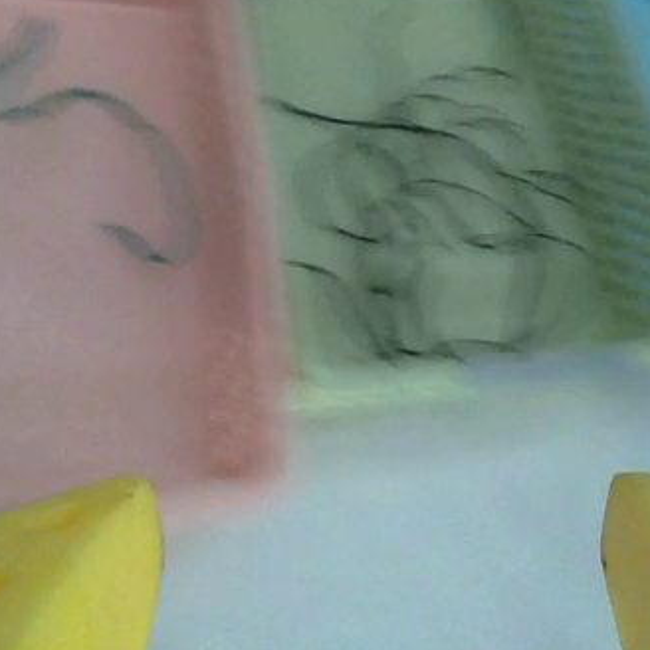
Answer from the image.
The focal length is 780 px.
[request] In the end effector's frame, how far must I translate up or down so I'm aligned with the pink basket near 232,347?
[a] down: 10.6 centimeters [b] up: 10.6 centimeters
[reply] [a] down: 10.6 centimeters
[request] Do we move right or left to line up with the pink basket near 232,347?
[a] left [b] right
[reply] [a] left
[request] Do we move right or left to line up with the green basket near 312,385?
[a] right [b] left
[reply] [b] left
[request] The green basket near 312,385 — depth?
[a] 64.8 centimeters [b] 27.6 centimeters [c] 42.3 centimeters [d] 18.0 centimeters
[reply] [b] 27.6 centimeters
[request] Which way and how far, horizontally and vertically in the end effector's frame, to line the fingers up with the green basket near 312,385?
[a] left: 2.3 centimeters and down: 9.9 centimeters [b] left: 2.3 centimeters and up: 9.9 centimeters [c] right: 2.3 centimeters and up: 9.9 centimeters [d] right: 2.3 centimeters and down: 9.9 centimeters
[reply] [a] left: 2.3 centimeters and down: 9.9 centimeters
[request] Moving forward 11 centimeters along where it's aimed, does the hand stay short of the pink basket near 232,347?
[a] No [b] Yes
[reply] [b] Yes
